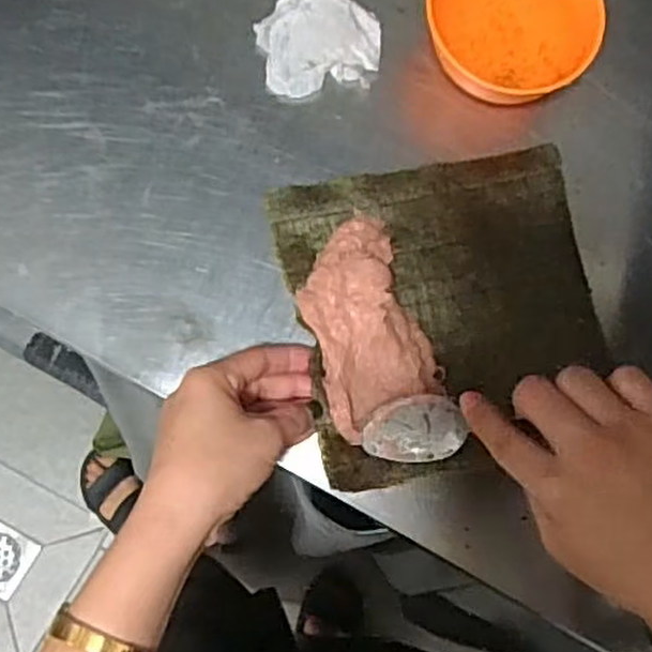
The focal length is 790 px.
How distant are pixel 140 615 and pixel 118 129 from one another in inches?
11.70

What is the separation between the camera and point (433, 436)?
1.349 ft

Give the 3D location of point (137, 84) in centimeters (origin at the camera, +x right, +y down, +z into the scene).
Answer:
(-11.5, -14.5, 50.4)

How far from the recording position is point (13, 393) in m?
1.262

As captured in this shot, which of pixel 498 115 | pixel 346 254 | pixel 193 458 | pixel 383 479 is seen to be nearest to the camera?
pixel 193 458

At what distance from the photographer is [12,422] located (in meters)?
1.257

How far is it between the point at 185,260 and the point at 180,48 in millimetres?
137

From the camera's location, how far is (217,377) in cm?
40.1

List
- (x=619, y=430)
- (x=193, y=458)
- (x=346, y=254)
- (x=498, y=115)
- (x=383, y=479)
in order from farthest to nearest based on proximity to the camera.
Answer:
(x=498, y=115) > (x=346, y=254) > (x=383, y=479) > (x=193, y=458) > (x=619, y=430)

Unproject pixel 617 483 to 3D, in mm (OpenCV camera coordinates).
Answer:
(119, 65, 314)

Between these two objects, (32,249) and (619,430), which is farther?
(32,249)

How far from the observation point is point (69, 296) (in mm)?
465

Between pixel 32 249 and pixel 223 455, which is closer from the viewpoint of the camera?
pixel 223 455

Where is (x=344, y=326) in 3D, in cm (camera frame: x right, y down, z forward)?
(1.1, 0.2, 45.1)

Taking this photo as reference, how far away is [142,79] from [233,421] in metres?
0.240

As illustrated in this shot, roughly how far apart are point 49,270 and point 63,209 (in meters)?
0.038

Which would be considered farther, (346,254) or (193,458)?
(346,254)

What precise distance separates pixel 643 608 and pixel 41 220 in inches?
15.09

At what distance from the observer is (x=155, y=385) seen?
17.80 inches

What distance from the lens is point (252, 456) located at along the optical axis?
0.376m

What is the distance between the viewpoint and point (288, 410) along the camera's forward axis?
0.415 meters

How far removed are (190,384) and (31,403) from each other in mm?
963

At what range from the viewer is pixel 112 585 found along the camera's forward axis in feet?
1.091
